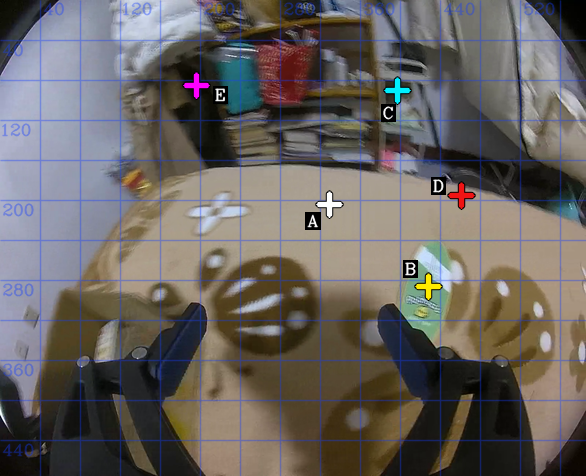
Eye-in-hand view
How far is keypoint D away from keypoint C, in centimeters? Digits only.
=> 77.6
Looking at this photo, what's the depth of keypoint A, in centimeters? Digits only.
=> 30.9
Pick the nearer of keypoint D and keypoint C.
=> keypoint D
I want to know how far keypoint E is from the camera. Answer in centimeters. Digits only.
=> 83.9
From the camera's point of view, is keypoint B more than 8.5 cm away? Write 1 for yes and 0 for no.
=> 1
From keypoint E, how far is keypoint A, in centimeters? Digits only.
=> 103.5
